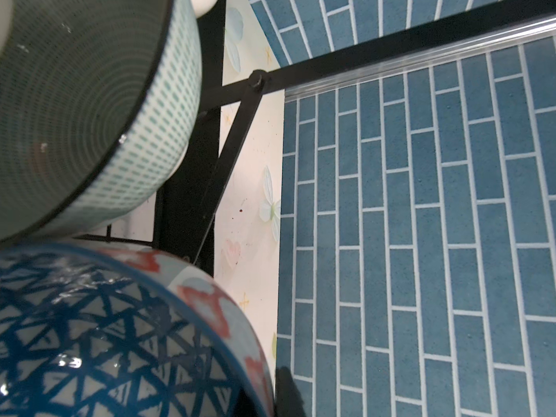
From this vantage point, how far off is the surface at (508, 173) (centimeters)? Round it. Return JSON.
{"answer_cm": 42}
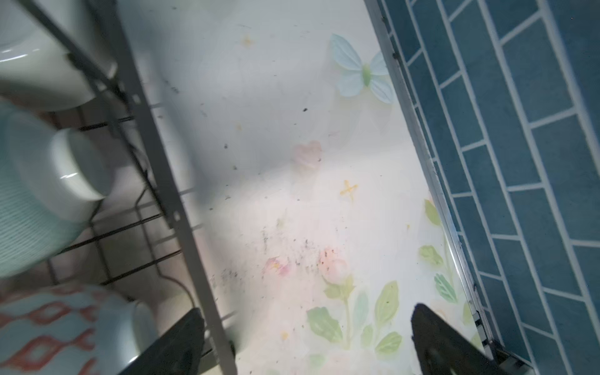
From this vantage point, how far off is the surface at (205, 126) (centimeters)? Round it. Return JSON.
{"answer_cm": 24}
